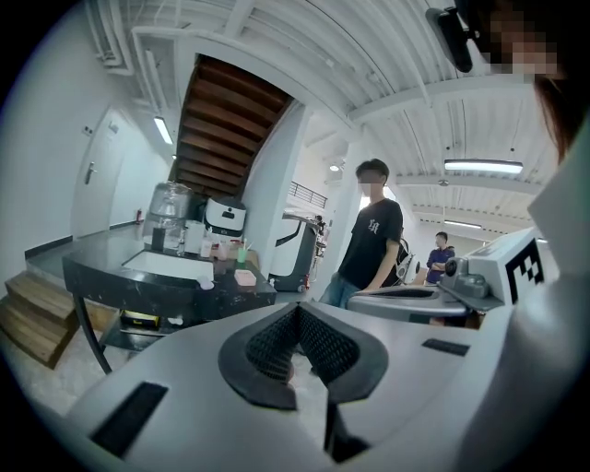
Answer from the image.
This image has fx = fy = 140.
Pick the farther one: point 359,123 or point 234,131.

point 234,131

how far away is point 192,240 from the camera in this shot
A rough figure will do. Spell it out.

one hundred twenty-eight centimetres

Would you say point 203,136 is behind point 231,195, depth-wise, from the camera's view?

no

